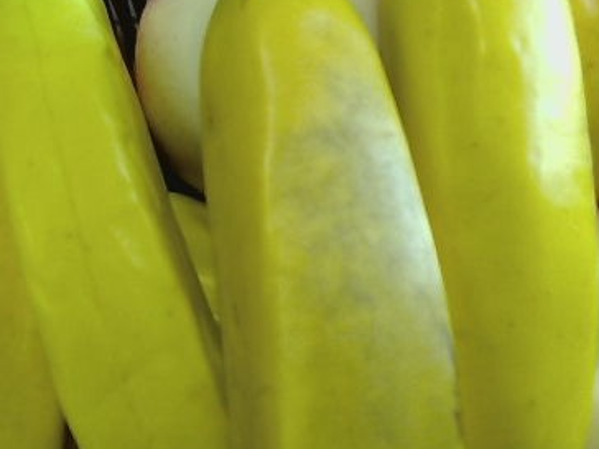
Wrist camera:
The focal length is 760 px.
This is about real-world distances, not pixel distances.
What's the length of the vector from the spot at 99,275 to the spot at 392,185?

roughly 62 mm

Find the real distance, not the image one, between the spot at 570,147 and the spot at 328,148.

roughly 49 mm

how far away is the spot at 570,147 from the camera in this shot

roughly 153 mm

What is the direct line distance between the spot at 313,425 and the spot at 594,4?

roughly 119 mm

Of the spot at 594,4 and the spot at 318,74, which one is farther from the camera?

the spot at 594,4

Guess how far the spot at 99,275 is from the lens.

roughly 155 mm

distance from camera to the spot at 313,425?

roughly 136 mm

